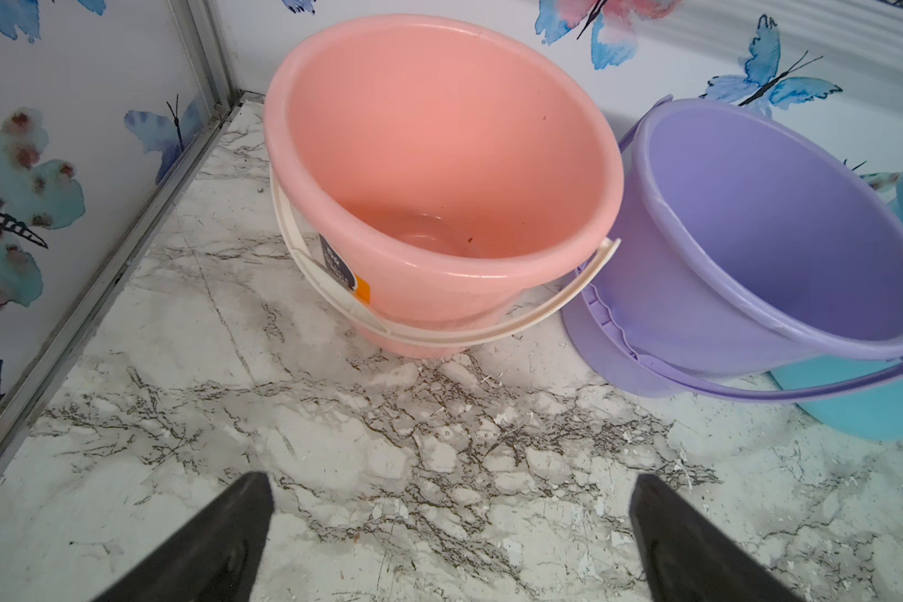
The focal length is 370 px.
Q1. How far is the bucket at (446, 156) from my fingertips? (in centimetres) Leave out the unit.
A1. 28.3

